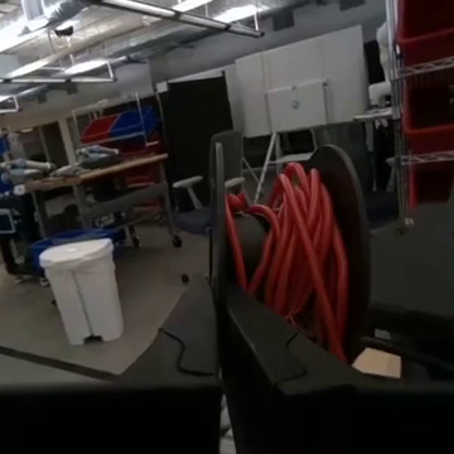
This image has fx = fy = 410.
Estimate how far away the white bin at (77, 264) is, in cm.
252.5
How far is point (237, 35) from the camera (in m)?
5.439
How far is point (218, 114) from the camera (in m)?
4.686
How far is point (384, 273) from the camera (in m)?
0.206
